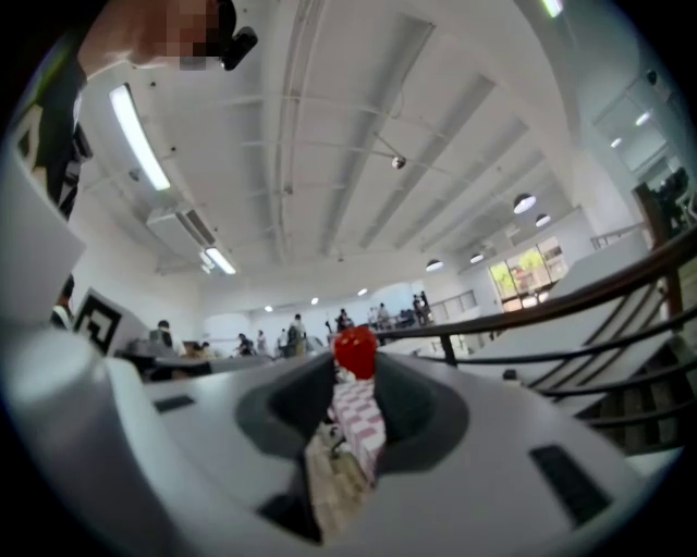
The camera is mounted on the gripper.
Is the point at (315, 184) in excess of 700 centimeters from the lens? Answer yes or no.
No.
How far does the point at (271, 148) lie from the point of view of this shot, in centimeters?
182.1
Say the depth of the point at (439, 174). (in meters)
3.475
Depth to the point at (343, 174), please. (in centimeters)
300.9
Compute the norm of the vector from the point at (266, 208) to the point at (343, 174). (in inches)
70.6
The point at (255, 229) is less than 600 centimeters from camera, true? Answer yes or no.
Yes.
